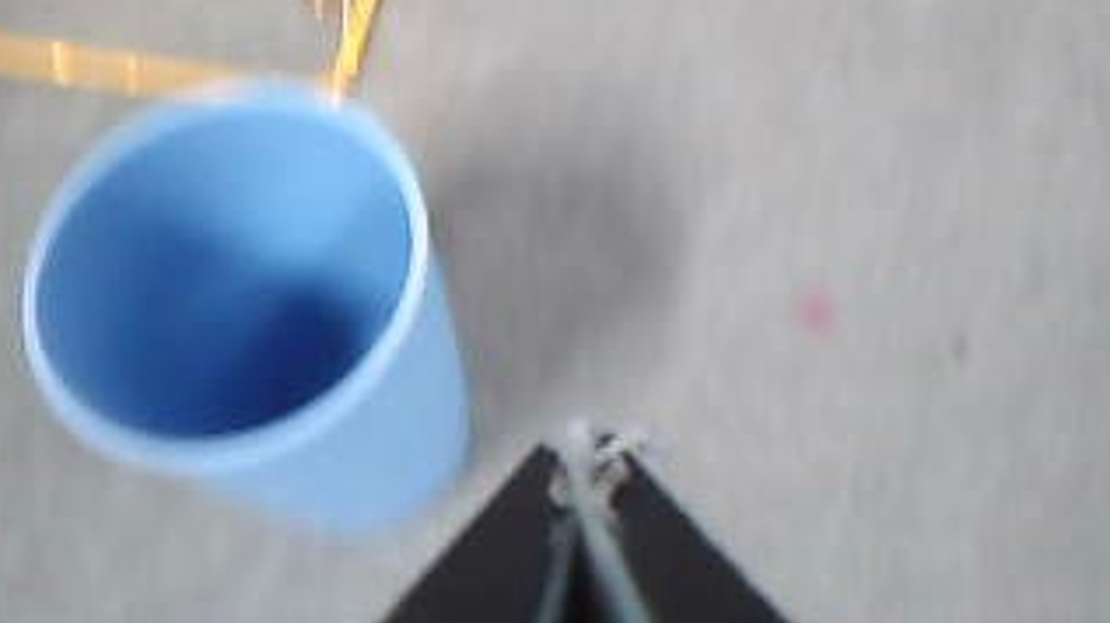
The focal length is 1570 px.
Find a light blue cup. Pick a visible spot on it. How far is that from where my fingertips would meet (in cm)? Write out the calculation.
Where the fingertips would meet: pixel (607, 555), depth ≈ 12.3 cm
Light blue cup: pixel (236, 306), depth ≈ 39.1 cm
Ahead = object depth - fingertip depth = 39.1 - 12.3 = 26.8 cm
Right of the fingertips ≈ -9.0 cm
Down from the fingertips ≈ 0.3 cm
Straight-line distance = sqrt(ahead^2 + right^2 + down^2) = sqrt(26.8^2 + (-9.0)^2 + 0.3^2) = 28.3 cm
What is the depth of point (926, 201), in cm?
42.0
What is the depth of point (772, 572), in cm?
38.2
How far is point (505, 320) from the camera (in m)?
0.42
